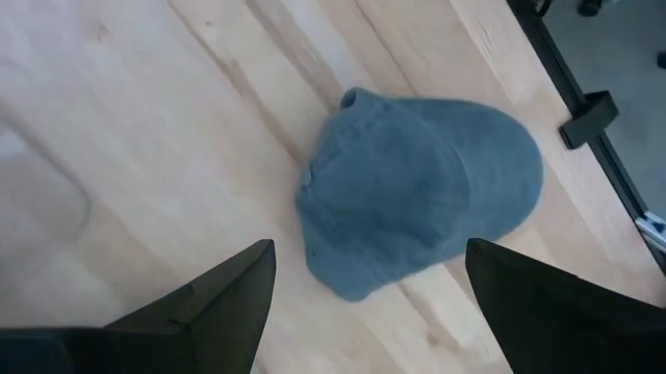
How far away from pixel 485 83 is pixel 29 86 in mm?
356

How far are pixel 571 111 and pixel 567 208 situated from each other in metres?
0.093

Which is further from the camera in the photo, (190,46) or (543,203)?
(543,203)

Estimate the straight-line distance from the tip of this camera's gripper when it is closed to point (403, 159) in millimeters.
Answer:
143

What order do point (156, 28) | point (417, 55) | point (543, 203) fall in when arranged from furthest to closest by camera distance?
point (543, 203) → point (417, 55) → point (156, 28)

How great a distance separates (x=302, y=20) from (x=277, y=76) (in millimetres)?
47

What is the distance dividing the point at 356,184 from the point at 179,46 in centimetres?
16.8

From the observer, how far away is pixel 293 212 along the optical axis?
0.287 meters

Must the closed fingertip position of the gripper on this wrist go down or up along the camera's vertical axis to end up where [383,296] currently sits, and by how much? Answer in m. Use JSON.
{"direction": "down", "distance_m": 0.080}

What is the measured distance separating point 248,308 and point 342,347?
0.263 m

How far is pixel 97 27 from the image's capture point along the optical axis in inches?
9.45

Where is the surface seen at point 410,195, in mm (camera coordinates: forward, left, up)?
(251, -56, -4)

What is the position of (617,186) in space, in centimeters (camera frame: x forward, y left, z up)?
(33.1, -28.0, 0.4)

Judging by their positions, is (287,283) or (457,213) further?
(287,283)

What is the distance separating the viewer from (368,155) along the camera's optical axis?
0.777 feet

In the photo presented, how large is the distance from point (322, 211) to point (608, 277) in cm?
32.0

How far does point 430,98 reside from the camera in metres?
0.284

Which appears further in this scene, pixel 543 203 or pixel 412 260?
pixel 543 203

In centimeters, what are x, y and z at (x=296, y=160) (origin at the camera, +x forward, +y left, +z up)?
(28.0, 3.3, 2.5)

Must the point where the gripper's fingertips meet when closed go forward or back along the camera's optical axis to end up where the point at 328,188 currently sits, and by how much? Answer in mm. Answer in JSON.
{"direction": "forward", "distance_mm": 138}

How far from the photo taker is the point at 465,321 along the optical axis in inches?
13.09

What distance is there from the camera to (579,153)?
321mm

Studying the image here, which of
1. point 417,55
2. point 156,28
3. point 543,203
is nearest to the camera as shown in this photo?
point 156,28

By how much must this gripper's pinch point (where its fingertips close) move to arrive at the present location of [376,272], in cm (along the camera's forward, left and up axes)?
(15.3, -2.1, -4.5)

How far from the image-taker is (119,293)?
0.274 metres

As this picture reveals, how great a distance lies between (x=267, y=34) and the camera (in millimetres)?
260

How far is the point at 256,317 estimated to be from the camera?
0.291ft
